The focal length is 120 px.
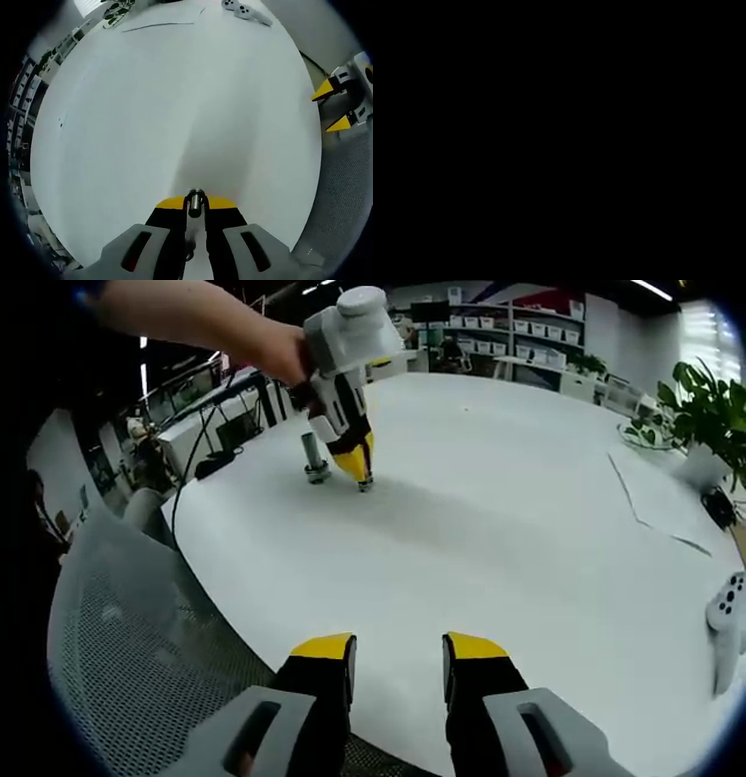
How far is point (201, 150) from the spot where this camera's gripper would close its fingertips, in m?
0.050

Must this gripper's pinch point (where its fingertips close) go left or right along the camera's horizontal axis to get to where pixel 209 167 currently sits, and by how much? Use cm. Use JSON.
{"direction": "right", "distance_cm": 2.3}

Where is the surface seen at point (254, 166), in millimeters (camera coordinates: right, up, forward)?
(80, -32, 142)

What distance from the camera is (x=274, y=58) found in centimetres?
17.6

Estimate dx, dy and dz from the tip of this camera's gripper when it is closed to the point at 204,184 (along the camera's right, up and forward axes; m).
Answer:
(0.016, -0.001, 0.018)

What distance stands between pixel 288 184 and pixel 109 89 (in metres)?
0.345

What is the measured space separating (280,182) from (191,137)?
0.465 ft

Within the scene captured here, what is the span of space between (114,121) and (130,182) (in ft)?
0.320

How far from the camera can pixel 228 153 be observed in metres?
0.147

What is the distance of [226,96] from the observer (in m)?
0.162

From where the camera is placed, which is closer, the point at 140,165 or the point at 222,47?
the point at 140,165

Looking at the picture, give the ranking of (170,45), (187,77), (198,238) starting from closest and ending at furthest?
(198,238) → (187,77) → (170,45)

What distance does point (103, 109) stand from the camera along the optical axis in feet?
0.562

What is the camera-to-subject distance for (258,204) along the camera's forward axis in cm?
13.3

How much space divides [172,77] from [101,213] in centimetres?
25.6

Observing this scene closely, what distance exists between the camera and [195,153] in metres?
0.150

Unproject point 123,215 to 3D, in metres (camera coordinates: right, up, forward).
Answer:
(-0.104, -0.110, 0.137)

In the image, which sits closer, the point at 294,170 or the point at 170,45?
the point at 294,170

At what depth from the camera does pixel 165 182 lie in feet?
0.475

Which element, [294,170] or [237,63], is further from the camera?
[237,63]

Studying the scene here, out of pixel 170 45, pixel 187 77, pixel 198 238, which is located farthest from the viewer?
pixel 170 45

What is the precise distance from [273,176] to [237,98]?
12.2 centimetres

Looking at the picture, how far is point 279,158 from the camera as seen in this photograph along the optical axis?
0.465 feet

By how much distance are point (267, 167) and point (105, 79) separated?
0.333 m

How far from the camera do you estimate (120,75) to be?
0.605 feet

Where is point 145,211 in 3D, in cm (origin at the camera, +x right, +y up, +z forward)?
(-6.4, -9.5, 13.8)

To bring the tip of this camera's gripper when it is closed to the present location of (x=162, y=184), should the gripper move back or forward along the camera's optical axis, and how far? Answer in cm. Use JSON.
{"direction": "forward", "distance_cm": 2.0}
